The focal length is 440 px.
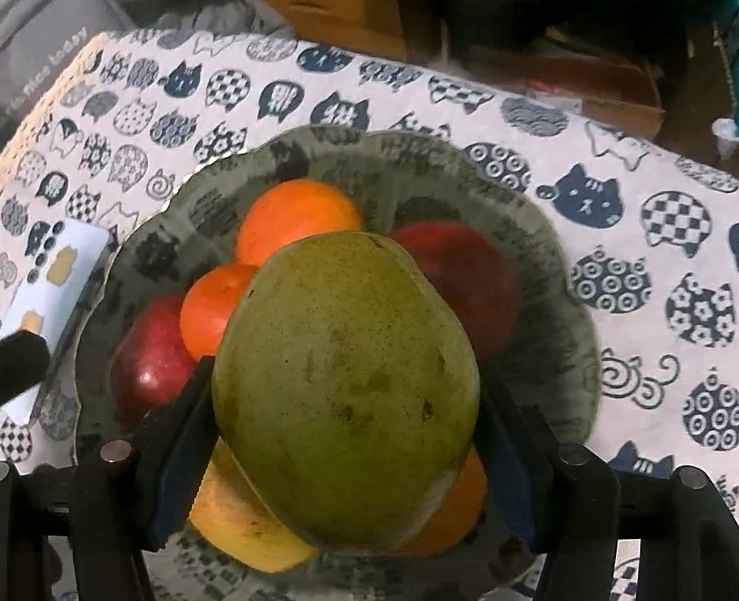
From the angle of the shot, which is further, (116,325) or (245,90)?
(245,90)

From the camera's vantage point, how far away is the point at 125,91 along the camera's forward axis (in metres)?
0.31

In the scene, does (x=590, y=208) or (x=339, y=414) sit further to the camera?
(x=590, y=208)

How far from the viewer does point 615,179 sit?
0.20m

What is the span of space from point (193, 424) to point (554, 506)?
2.93 inches

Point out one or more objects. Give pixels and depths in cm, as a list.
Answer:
- large green pear (346, 386): 8.1 cm
- plate (562, 293): 15.9 cm

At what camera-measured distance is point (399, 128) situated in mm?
241

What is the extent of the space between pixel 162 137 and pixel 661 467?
1.208 ft

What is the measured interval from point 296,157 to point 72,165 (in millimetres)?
224

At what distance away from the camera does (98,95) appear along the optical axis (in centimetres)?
30.8

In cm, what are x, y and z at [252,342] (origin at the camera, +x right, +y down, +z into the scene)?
(-2.5, 0.9, 9.1)

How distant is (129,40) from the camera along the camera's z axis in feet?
1.06

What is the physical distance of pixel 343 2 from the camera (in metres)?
0.60

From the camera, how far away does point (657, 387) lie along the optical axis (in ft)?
0.54

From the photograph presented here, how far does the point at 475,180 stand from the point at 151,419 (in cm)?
16.3

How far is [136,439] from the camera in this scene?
0.08 m

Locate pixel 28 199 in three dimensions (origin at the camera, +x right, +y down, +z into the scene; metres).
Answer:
(-0.301, -0.081, 0.295)

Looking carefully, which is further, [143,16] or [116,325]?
[143,16]
